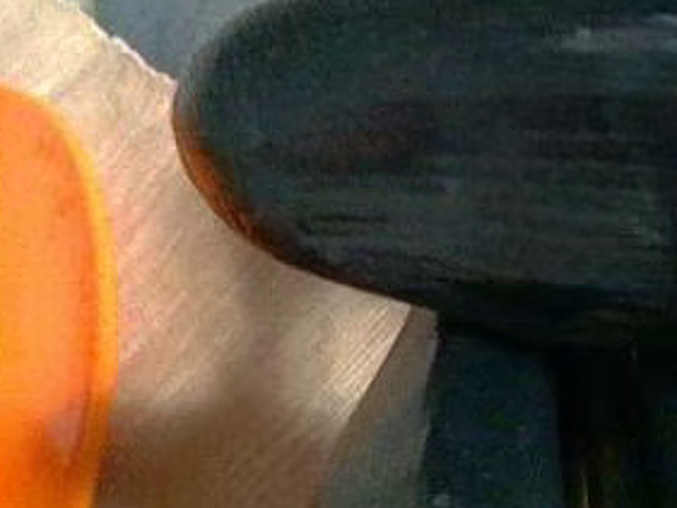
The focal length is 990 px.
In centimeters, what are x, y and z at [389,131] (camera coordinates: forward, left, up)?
(6.7, -0.4, 0.8)

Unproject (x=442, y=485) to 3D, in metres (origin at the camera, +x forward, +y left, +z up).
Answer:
(0.063, -0.007, -0.014)

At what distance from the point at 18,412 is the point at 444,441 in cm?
15.5

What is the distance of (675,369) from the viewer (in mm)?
72

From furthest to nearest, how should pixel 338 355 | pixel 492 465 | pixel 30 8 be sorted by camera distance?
pixel 30 8
pixel 338 355
pixel 492 465

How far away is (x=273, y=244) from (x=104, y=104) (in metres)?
0.194

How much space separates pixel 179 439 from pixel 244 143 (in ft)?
0.427

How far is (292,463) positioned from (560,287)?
12.5 centimetres

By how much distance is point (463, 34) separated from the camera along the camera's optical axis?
0.065 metres

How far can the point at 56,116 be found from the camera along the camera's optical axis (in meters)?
0.254

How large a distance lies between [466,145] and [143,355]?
0.506ft

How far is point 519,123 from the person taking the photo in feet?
0.207

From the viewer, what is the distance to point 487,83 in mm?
64

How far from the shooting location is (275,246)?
0.077m

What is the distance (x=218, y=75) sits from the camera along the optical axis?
0.253ft

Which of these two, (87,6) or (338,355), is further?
(87,6)

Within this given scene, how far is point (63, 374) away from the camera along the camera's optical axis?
206 mm

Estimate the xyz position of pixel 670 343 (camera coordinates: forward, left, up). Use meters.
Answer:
(0.064, -0.022, -0.006)

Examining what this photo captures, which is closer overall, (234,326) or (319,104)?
(319,104)

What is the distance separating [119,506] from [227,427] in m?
0.023

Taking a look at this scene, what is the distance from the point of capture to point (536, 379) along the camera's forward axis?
7.1 cm

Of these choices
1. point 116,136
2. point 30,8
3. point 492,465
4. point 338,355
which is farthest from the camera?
point 30,8

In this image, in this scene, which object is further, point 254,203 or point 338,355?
point 338,355
